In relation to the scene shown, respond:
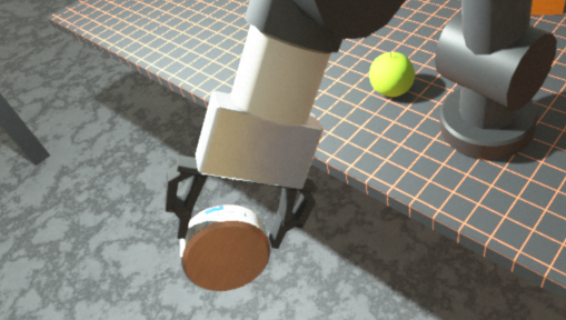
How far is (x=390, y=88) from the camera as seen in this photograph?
78.1cm

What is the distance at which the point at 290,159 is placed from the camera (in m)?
0.441

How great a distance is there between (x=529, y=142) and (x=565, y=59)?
22.4 cm

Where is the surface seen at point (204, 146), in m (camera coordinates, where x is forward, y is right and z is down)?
(0.426, -0.066, -0.012)

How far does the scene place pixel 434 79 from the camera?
828 millimetres

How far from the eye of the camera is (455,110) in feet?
2.351

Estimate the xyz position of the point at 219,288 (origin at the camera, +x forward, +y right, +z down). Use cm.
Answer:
(49.5, -6.1, 12.6)

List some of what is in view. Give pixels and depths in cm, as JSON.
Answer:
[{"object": "can", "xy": [225, 248], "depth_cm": 47.4}]

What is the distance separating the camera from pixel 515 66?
0.562 m

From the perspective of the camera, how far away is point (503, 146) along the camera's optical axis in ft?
2.157

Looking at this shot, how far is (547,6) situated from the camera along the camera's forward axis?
0.873 m

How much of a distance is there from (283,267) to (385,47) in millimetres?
705

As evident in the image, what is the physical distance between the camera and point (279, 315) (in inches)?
50.01
